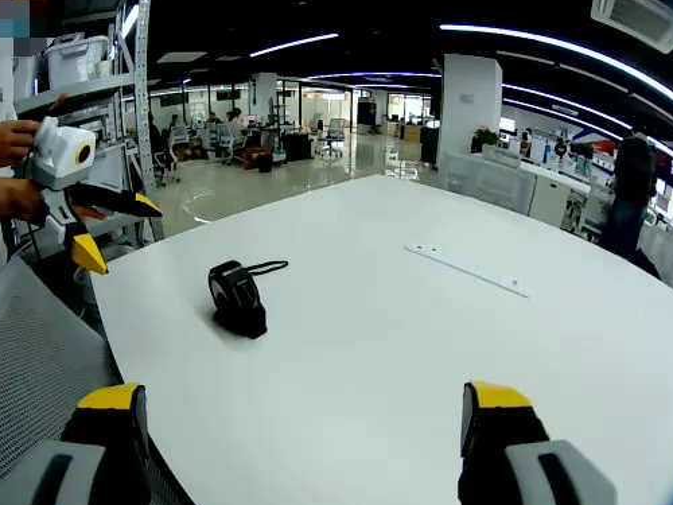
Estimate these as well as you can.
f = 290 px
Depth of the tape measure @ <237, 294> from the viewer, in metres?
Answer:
0.345 m
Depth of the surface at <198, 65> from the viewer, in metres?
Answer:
4.694 m
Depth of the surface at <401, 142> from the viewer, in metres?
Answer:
5.628 m
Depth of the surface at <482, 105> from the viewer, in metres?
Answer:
4.220 m
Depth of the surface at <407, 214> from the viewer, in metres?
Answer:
0.813 m
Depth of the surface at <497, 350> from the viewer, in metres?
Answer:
0.351 m
